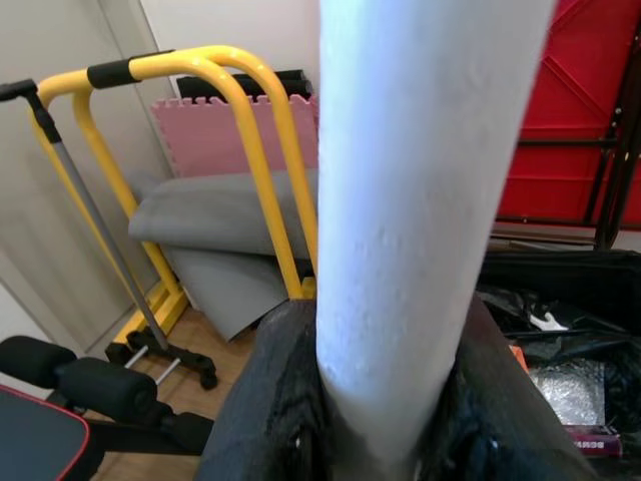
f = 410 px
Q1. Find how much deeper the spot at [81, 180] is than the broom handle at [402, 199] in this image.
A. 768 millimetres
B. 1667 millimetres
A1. A. 768 millimetres

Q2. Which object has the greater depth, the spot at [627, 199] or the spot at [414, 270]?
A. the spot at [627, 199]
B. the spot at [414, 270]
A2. A. the spot at [627, 199]

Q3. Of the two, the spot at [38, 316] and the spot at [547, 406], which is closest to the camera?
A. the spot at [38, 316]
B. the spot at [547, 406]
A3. B. the spot at [547, 406]

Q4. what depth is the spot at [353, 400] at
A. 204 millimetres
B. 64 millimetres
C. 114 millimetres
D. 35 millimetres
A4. B. 64 millimetres

